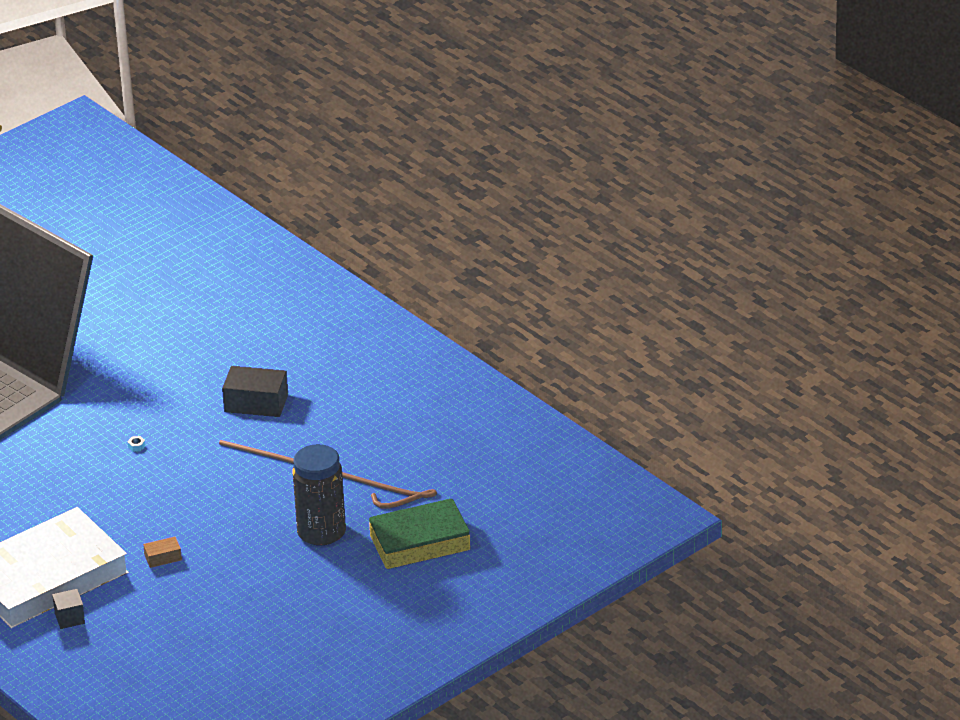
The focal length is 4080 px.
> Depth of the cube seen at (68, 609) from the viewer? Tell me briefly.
Roughly 4.98 meters from the viewpoint.
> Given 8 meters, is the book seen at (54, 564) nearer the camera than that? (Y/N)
Y.
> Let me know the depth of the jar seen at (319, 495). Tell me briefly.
Its depth is about 5.05 meters.
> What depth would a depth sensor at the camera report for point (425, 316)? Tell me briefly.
Approximately 6.54 meters.
